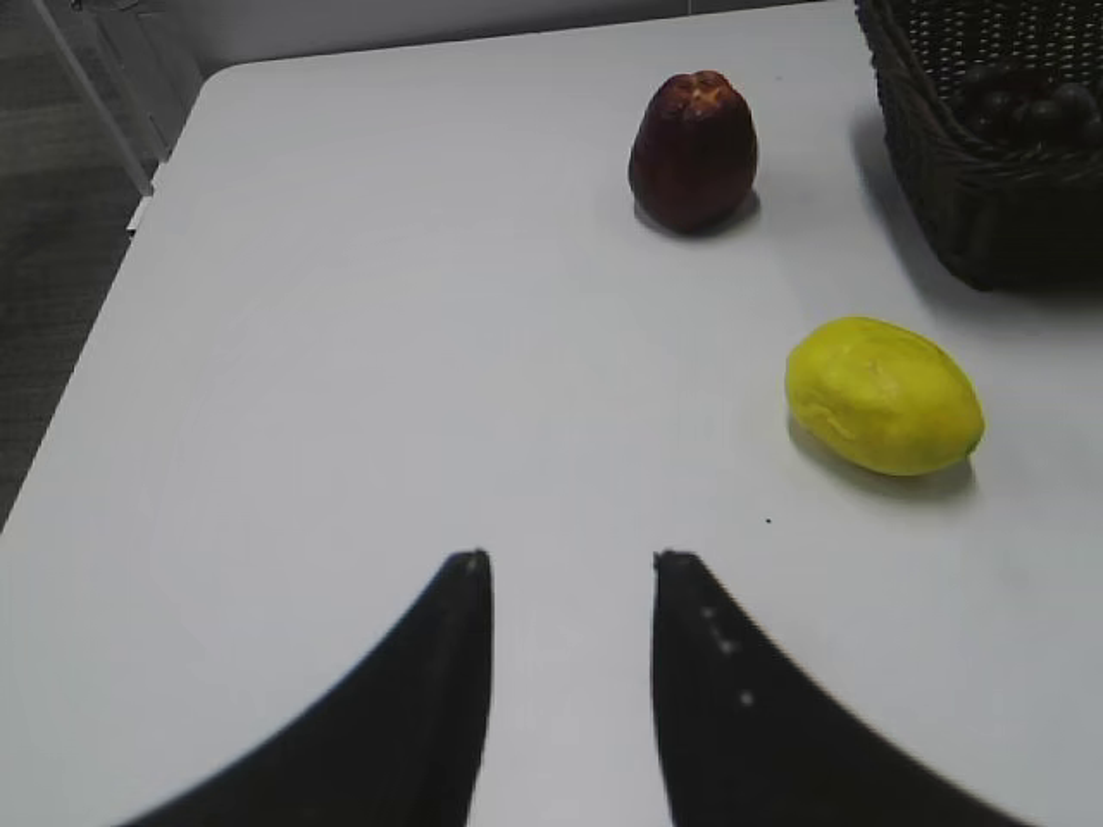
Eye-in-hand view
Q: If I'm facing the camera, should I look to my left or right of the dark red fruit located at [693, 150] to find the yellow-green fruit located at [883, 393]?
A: left
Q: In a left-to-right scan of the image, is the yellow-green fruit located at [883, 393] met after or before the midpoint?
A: after
